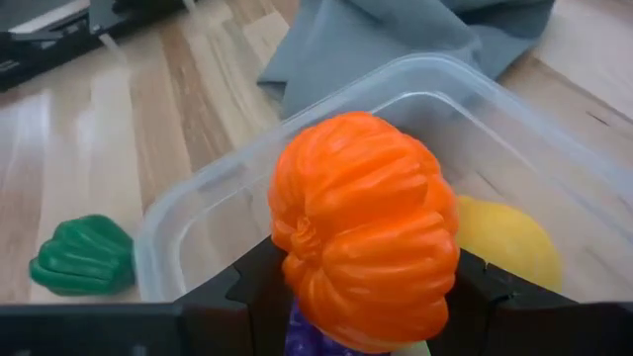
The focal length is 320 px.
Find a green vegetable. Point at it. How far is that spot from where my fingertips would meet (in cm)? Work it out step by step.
Where the fingertips would meet: at (348, 234), depth ≈ 10.9 cm
Green vegetable: at (80, 266), depth ≈ 18.1 cm
Ahead = object depth − fingertip depth = 18.1 − 10.9 = 7.2 cm
Right of the fingertips ≈ -14.5 cm
Down from the fingertips ≈ 3.1 cm
Distance = √(ahead² + right² + down²) = √(7.2² + (-14.5)² + 3.1²) = 16.5 cm
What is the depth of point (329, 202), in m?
0.070
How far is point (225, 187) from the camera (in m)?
0.152
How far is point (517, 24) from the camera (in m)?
0.223
